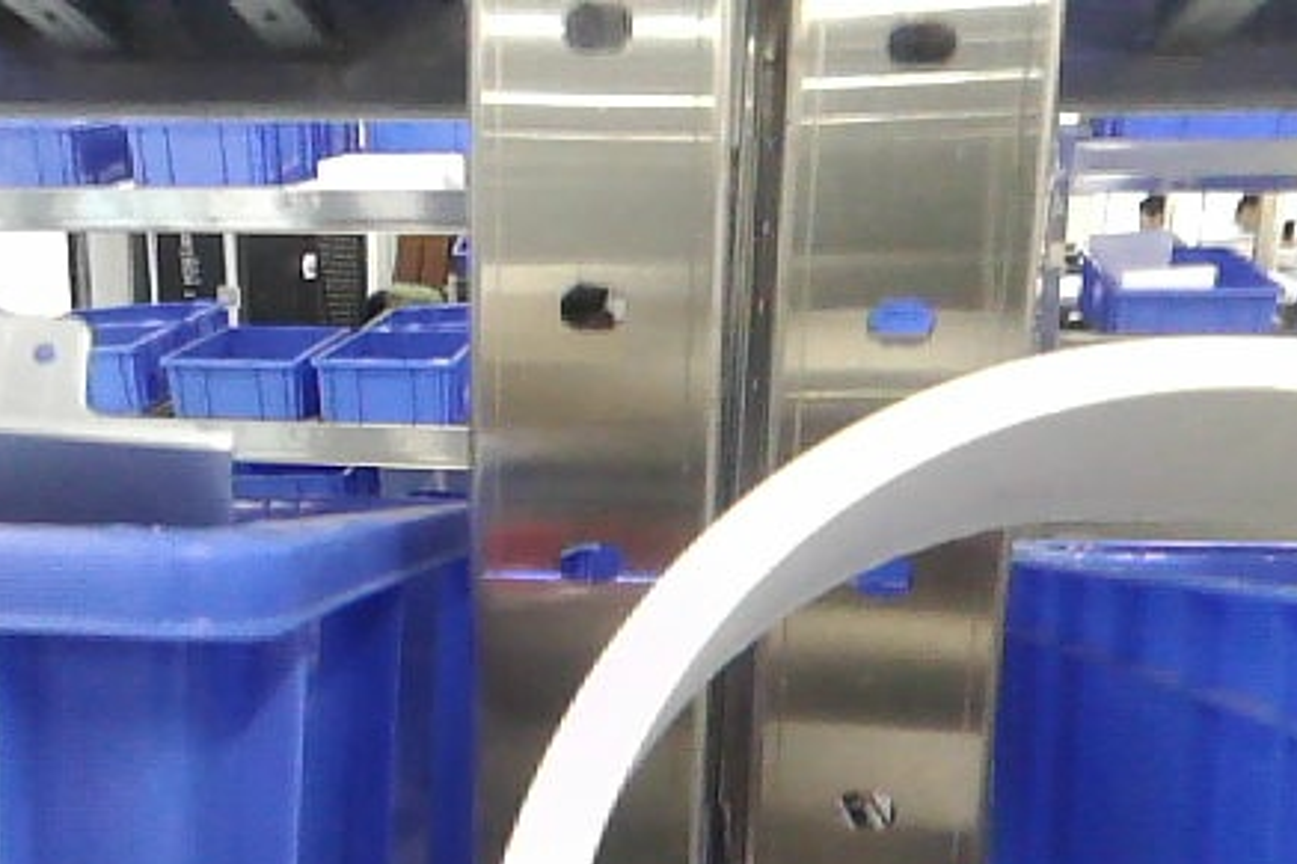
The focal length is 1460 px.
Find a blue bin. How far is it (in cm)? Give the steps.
Location: (247, 372)
Opposite edges: (167, 372), (313, 372)
Size in pixels = 313 - 167 = 146 px
Physical size: about 18.5 cm
Distance = focal length * physical size / size in pixels = 1460 * 18.5 / 146 = 185.0 cm
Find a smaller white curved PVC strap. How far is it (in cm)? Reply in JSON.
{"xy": [1256, 432], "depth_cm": 13.1}
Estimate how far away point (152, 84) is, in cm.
91.0
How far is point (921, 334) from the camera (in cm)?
27.4
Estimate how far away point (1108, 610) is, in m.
0.437
